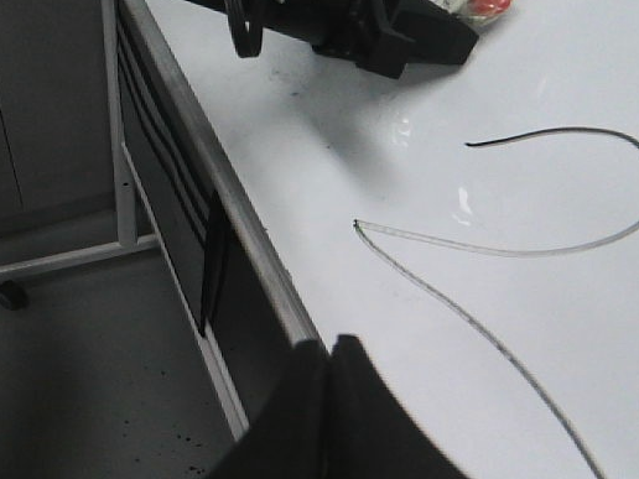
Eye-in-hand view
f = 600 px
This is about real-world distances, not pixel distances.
Say how far the spot at (375, 31) is from the spot at (601, 462). A rough figure will do. Say it as you would aloud.
twenty-three centimetres
What's the range from the camera to the spot at (30, 256)? A rough figure will do. Say it as you would aloud.
one hundred twenty-eight centimetres
what is distance of the spot at (375, 31) to the camera
A rough figure will do. Say it as you would aloud.
thirty-one centimetres
Find the distance between the spot at (627, 171) and the spot at (22, 31). A rough figure will do. Say it as you would aloud.
eighty-five centimetres
I need to know: is the spot at (22, 31) nearer the camera than the spot at (442, 392) is? True or false?
false
Which is the more distant of the spot at (627, 171) and the spot at (386, 433)?
the spot at (627, 171)
what is distance of the spot at (601, 462) to the camera
A rough figure will do. Say it as you would aloud.
twenty-eight centimetres
What's the 3D distance the spot at (386, 433) to the spot at (442, 392)? A rough figure will do. Say it as you would aloud.
twenty-seven centimetres
